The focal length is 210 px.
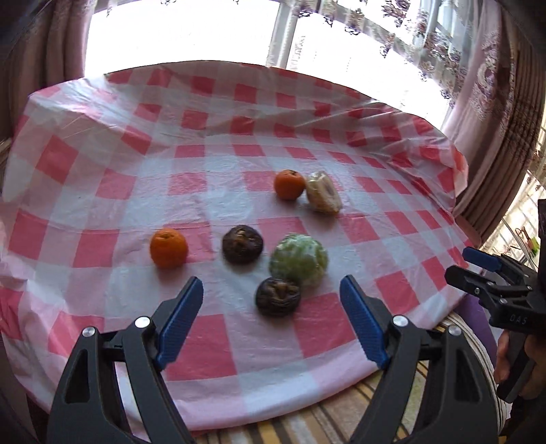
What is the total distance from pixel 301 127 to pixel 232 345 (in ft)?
1.73

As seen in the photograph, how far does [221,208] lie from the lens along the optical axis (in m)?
0.26

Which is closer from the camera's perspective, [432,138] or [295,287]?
[295,287]

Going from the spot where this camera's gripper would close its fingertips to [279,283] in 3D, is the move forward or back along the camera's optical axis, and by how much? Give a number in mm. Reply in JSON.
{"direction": "forward", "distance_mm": 43}

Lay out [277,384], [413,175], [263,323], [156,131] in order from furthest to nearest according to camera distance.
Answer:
[413,175], [156,131], [263,323], [277,384]

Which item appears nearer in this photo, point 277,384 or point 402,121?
point 277,384

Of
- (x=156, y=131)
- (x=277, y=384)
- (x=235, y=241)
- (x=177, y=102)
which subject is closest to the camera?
(x=277, y=384)

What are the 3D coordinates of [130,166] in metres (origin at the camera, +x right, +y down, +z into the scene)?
(-0.228, -0.094, 0.274)

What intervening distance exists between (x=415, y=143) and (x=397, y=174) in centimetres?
10.6

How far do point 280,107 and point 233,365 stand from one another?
551 mm

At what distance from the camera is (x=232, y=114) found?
0.44 m

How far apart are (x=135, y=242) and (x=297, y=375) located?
0.675 feet

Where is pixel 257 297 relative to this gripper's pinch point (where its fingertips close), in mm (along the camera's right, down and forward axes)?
(-12, 26, 39)

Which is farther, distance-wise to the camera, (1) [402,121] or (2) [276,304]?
(1) [402,121]

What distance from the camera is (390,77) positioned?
0.60 meters

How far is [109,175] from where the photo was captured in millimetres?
241

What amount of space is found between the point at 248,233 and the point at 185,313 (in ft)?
0.42

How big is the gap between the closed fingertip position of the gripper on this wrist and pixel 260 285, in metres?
0.05

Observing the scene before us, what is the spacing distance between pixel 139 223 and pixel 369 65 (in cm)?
86.9

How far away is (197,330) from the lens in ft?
0.49

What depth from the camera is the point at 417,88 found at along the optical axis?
650 millimetres

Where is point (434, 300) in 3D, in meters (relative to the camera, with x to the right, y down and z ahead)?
(0.220, 0.102, 0.208)

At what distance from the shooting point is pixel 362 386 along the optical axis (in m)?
0.13

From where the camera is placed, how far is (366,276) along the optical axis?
0.22 meters

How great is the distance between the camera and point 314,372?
0.14 meters

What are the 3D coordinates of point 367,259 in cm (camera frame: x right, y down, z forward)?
(12.0, 4.4, 24.3)

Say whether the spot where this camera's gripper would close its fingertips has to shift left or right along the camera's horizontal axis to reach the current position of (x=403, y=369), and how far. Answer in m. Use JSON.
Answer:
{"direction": "right", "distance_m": 0.041}
